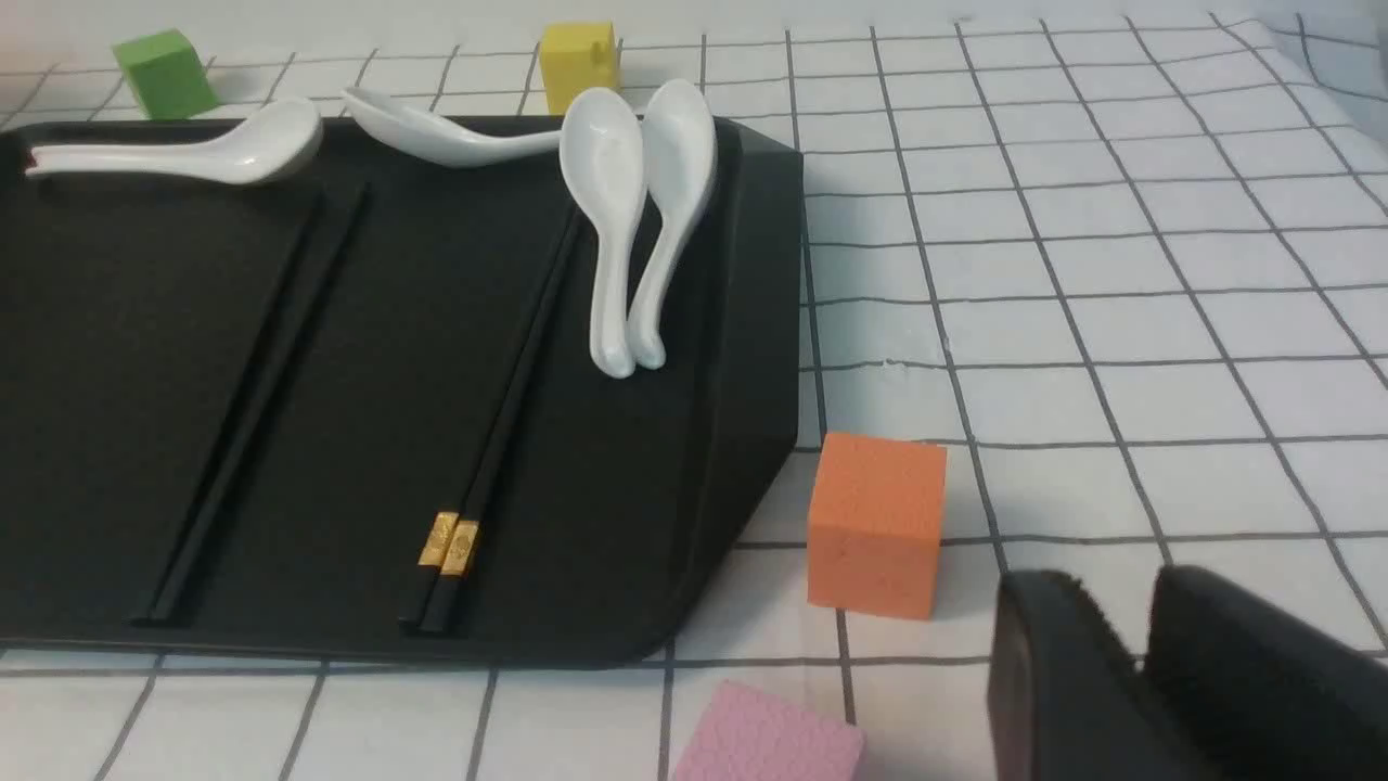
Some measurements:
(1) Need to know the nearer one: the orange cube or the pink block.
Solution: The pink block.
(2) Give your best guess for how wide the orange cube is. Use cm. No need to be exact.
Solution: ~3 centimeters.
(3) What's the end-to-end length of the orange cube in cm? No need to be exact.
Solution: ~5 centimeters.
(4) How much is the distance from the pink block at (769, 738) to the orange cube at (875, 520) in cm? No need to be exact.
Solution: ~7 centimeters.
